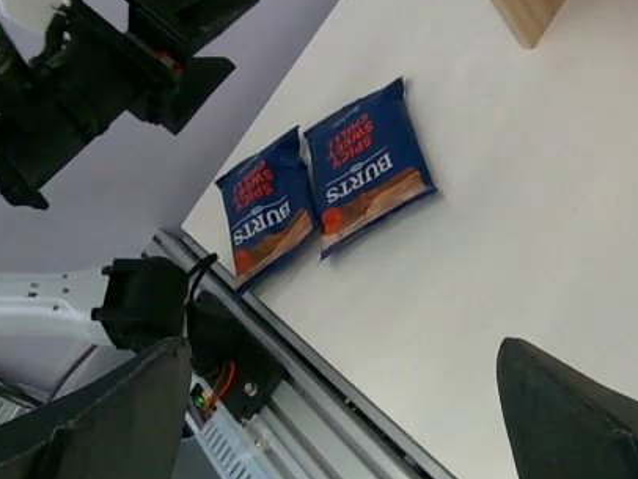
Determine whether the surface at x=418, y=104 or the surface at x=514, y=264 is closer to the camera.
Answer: the surface at x=514, y=264
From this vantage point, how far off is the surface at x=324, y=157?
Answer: 68.1 cm
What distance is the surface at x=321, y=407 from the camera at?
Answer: 54.3 cm
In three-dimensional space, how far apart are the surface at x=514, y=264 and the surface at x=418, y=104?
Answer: 24.5 cm
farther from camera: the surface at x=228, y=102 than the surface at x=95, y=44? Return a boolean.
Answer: true
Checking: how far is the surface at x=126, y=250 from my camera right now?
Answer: 90.7 cm
